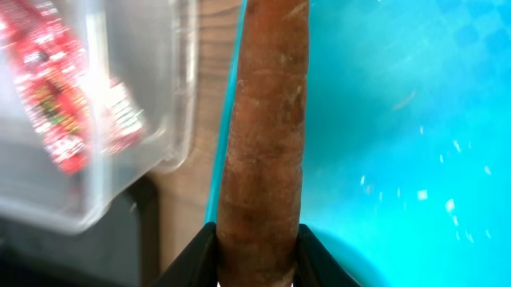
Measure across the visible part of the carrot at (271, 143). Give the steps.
True size ≈ 2.5 cm
Edges: (228, 140), (302, 146)
Apparent size = √((302 − 228)² + (146 − 140)²) = 74 px
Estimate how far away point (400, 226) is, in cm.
20.7
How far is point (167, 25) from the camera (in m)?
0.203
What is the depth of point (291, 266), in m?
0.082
